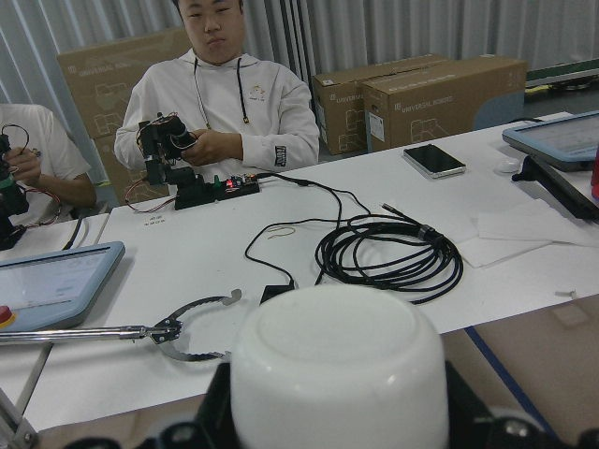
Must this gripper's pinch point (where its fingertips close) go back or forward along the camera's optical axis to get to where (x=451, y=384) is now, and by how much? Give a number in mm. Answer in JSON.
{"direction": "back", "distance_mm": 28}

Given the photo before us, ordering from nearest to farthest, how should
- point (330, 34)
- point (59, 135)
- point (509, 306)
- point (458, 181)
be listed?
1. point (509, 306)
2. point (458, 181)
3. point (59, 135)
4. point (330, 34)

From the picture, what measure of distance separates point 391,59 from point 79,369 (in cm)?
311.0

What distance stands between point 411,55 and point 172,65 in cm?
237.5

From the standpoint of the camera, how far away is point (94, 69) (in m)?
2.431

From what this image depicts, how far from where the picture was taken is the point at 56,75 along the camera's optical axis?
110.33 inches

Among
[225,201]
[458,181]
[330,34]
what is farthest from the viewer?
[330,34]

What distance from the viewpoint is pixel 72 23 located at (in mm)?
2696

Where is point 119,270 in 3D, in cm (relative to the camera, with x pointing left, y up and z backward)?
(33.6, -8.5, -80.4)

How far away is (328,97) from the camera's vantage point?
110.88 inches

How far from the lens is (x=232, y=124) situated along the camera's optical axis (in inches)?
49.98

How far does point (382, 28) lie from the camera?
121.41 inches

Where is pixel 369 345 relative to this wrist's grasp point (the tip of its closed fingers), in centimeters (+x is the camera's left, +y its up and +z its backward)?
(-0.5, 2.8, 5.3)

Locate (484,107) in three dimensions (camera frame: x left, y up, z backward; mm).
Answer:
(-1098, 706, -2612)

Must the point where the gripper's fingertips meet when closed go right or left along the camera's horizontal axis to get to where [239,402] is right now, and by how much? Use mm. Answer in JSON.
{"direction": "left", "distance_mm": 28}

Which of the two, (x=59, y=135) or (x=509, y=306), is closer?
(x=509, y=306)

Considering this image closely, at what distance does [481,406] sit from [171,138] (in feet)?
3.322

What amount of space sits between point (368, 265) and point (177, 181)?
1.653 feet

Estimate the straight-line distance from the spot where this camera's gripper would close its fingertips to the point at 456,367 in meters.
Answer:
0.307

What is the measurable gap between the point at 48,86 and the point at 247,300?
2843 mm

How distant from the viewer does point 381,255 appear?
71.6cm

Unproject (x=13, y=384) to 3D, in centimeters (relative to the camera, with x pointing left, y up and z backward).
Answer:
(39.5, -22.0, -59.3)

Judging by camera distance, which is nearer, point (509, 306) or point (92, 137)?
point (509, 306)

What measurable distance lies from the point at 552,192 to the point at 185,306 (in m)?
0.664

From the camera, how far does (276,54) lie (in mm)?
3016

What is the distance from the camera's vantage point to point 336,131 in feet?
9.621

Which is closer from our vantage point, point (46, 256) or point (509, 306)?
point (509, 306)
